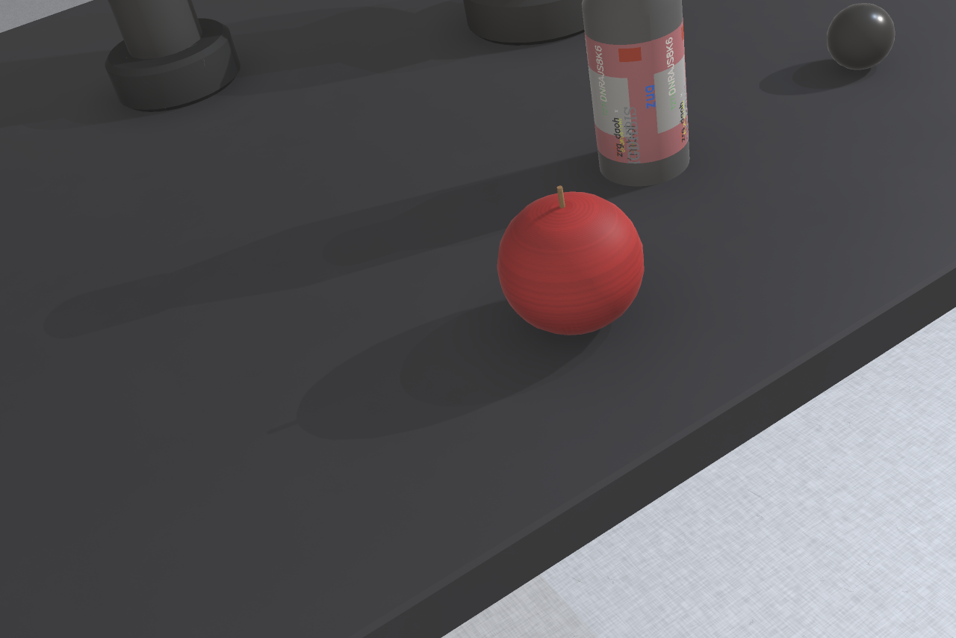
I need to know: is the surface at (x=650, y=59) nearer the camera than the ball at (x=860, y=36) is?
yes

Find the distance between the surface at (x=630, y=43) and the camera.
roughly 53.6 cm

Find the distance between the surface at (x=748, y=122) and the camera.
roughly 62.4 cm

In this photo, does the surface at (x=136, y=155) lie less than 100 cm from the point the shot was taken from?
yes

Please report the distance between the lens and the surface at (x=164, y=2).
roughly 75.5 cm

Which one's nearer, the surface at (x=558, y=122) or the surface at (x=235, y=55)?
the surface at (x=558, y=122)

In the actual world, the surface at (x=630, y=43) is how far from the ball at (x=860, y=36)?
roughly 17.8 cm

